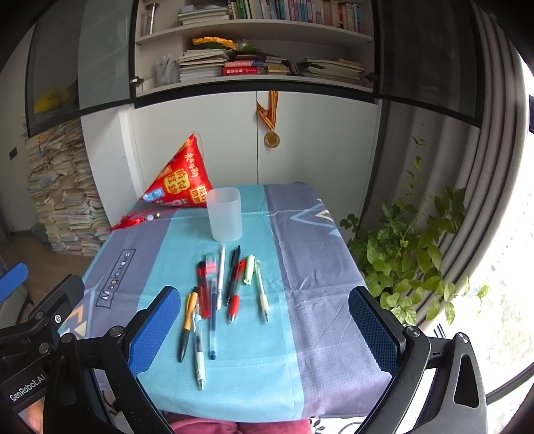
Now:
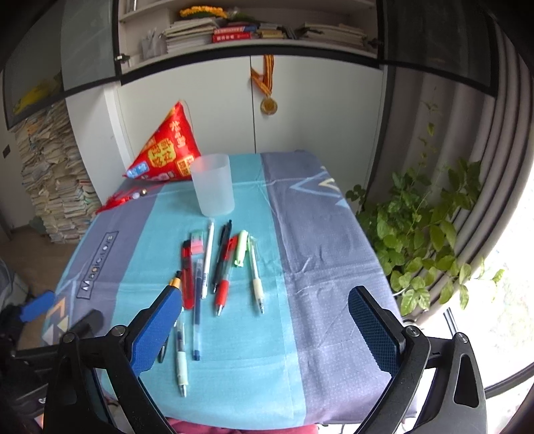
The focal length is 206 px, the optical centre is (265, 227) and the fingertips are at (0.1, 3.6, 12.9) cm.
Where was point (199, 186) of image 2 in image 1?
[212, 215]
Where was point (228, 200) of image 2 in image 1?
[237, 228]
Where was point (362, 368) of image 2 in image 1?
[350, 367]
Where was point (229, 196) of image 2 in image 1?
[238, 224]
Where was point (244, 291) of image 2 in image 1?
[252, 305]
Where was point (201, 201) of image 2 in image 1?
[213, 228]
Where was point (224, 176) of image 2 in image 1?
[235, 207]
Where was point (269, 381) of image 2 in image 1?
[273, 376]
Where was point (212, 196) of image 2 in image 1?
[223, 224]
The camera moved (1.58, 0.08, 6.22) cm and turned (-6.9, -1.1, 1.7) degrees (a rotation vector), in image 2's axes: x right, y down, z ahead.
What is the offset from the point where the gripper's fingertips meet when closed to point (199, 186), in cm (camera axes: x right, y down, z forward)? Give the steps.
Same point in image 1: (212, 215)
Lens distortion: too large to triangulate
Depth by eye: about 32.8 cm
Right of the camera: about -11.1 cm
Down from the camera: about -7.0 cm
Offset = (right, down, depth) - fingertips = (-11.1, -7.0, 32.8) - (0.1, 3.6, 12.9) = (-11.2, -10.6, 19.9) cm
Between the fingers? no
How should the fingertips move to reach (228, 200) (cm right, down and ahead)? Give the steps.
Same point in image 1: (237, 228)
Lens distortion: small
With the camera's turn undone = (237, 228) rotated by (6.9, 1.1, -1.7) degrees = (241, 204)
Disparity in x = 241 - 228 = 13 px
Pixels from centre = 241 - 265 = -24 px
Depth = (focal length * move right - pixels from centre * move ahead) / disparity = (206 * 1.58 - (-24) * 6.22) / 13 = (325.48 - (-149.28)) / 13 = 474.76 / 13 = 36.5 cm
Right of the camera: about -6.6 cm
Down from the camera: about -5.0 cm
Offset = (right, down, depth) - fingertips = (-6.6, -5.0, 36.5) - (0.1, 3.6, 12.9) = (-6.7, -8.6, 23.6) cm
Between the fingers? no
